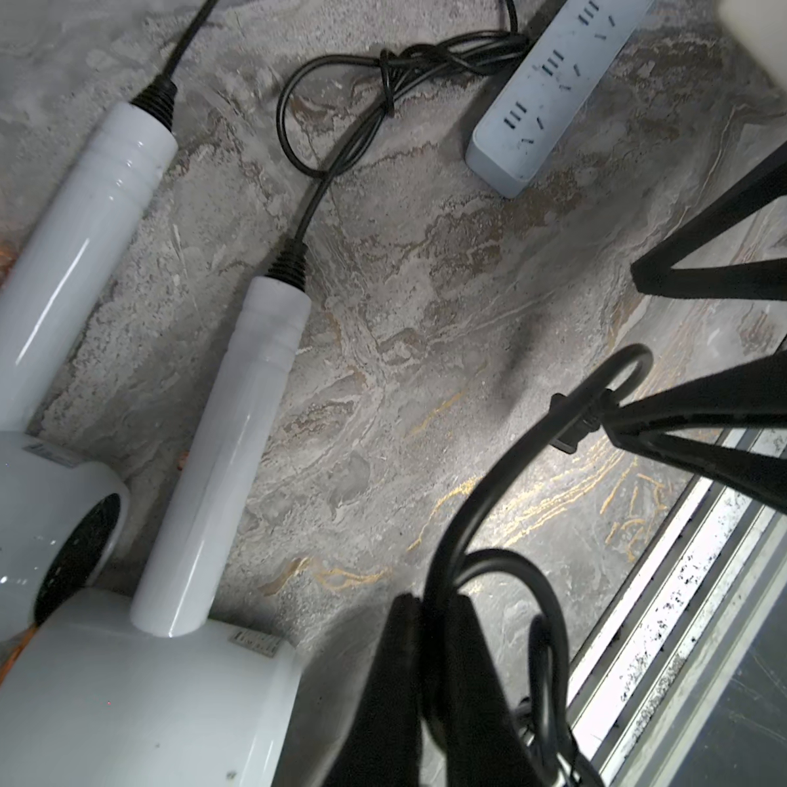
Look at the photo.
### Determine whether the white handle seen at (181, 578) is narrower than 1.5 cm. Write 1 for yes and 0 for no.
0

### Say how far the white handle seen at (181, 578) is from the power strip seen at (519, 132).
around 284 mm

